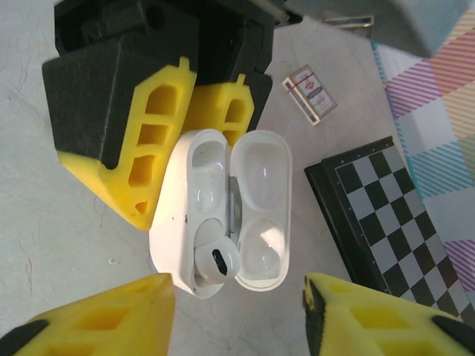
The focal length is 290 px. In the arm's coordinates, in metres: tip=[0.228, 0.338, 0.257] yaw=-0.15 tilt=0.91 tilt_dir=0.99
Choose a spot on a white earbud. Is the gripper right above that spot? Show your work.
White earbud: pixel (217, 255)
Where the gripper would land: (231, 288)
Gap right in the picture ≈ -0.006 m
Gap up in the picture ≈ 0.010 m
Picture right, in the arm's axes = (cos(yaw), sin(yaw)) = (cos(-0.15), sin(-0.15)) = (0.989, -0.149)
Picture up, in the arm's axes = (-sin(yaw), cos(yaw)) = (0.149, 0.989)
Move = gap right * picture right + gap up * picture up = -0.006 * (0.989, -0.149) + 0.010 * (0.149, 0.989) = (-0.004, 0.011) m
Goal = tip + move = (0.228, 0.338) + (-0.004, 0.011) = (0.224, 0.349) m
Length of the move = sqrt((-0.004)^2 + 0.011^2) = 0.012 m
Lined up (within 0.02 m)? 0.012 < 0.02, so yes
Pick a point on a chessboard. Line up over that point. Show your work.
Chessboard: pixel (388, 241)
Where the gripper would land: (231, 288)
Gap right in the picture ≈ 0.352 m
Gap up in the picture ≈ 0.057 m
Picture right, in the arm's axes = (cos(yaw), sin(yaw)) = (cos(-0.15), sin(-0.15)) = (0.989, -0.149)
Picture up, in the arm's axes = (-sin(yaw), cos(yaw)) = (0.149, 0.989)
Move = gap right * picture right + gap up * picture up = 0.352 * (0.989, -0.149) + 0.057 * (0.149, 0.989) = (0.357, 0.004) m
Goal = tip + move = (0.228, 0.338) + (0.357, 0.004) = (0.585, 0.342) m
Length of the move = sqrt(0.357^2 + 0.004^2) = 0.357 m
Lined up before moving (within 0.02 m)? 0.357 >= 0.02, so no
